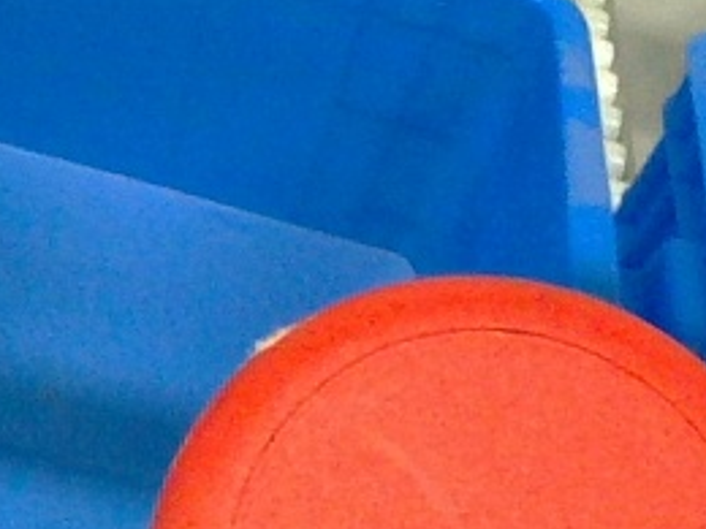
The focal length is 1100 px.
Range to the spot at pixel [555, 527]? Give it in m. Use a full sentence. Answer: The distance between the lens and the spot at pixel [555, 527] is 0.062 metres.
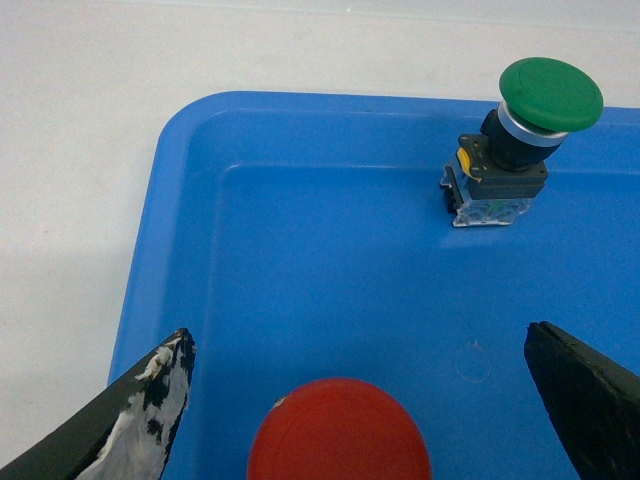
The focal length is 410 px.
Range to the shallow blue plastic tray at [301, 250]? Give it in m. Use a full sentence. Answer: The distance between the lens and the shallow blue plastic tray at [301, 250] is 0.185 metres.
